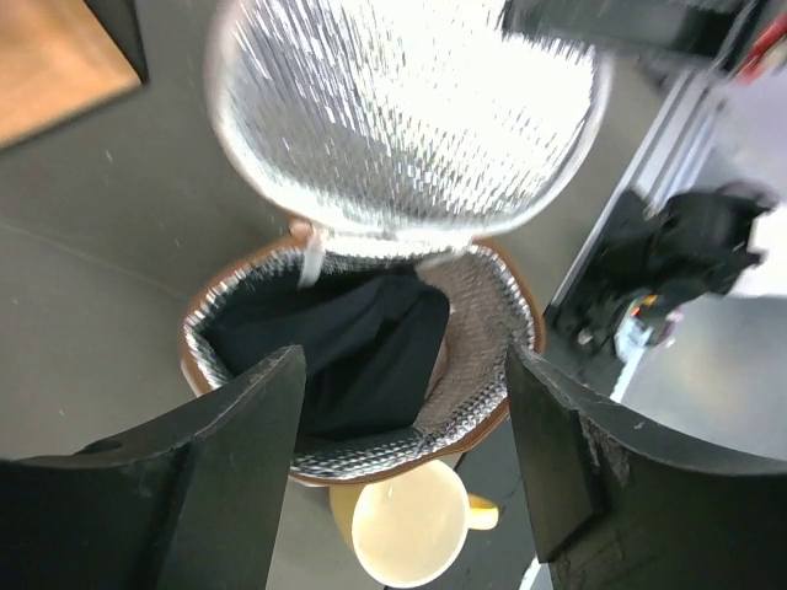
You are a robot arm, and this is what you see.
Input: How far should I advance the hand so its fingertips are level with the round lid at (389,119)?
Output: 10.3 cm
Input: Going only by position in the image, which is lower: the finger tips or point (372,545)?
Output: point (372,545)
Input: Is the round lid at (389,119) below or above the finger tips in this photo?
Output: above
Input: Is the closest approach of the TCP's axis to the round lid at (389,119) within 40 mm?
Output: yep
